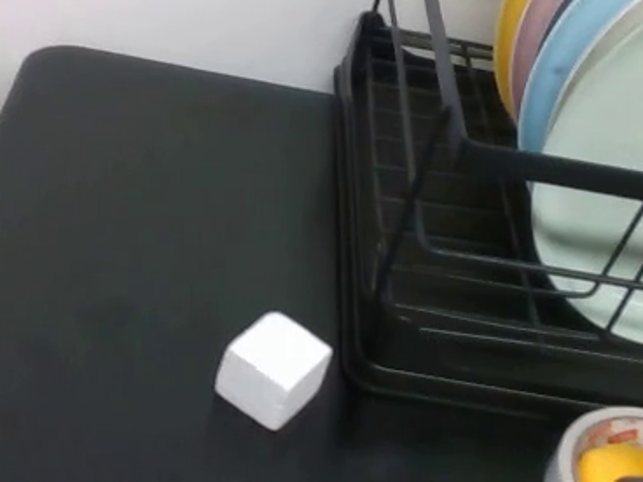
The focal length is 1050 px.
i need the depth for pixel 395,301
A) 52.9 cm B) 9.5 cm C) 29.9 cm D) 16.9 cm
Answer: A)
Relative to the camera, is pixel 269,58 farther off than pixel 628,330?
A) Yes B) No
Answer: A)
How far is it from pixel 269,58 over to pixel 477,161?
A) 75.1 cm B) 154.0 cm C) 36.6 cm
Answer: C)
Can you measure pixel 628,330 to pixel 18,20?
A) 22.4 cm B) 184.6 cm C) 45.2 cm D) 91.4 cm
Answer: C)
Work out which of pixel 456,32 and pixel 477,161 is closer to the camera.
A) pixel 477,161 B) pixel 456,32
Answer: A)
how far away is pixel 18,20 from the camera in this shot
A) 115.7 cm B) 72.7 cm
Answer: B)
